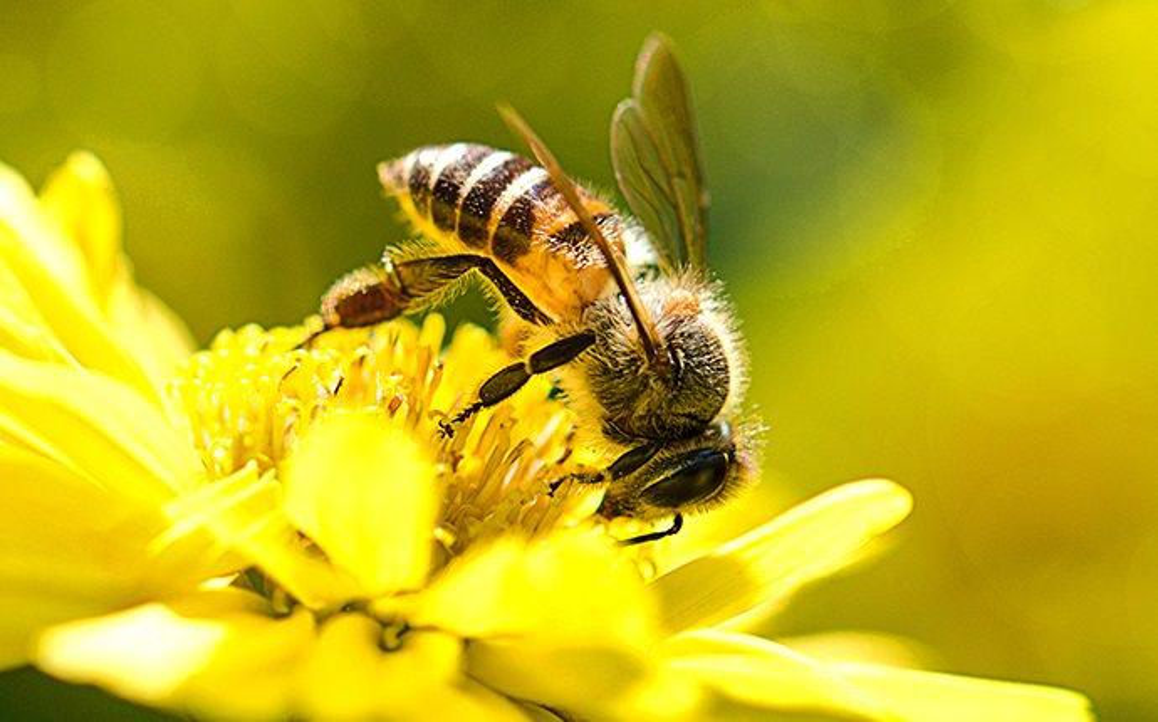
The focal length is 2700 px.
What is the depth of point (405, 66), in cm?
8.4
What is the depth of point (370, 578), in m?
0.055
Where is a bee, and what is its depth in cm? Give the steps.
Position in the image: (586, 292)
Endpoints: (470, 146), (737, 484)
Size in the image = √((737 - 470)² + (484 - 146)²) = 431 px
True size ≈ 1.0 cm
Depth = focal length · true size / size in the image = 2700 · 1.0 / 431 = 6.3 cm
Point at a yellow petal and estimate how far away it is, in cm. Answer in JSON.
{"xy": [779, 554], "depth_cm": 6.3}
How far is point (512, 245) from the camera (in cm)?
6.5
